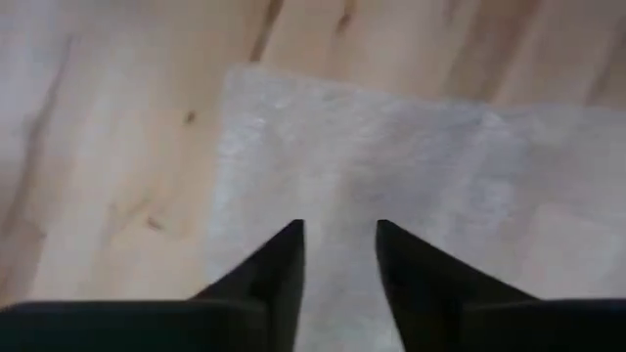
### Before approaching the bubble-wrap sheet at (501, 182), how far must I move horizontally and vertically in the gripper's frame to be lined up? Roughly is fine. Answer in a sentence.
Move the gripper 12 cm to the right and 2 cm down.

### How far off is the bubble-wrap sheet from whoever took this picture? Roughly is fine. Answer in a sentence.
I'd estimate 22 cm.

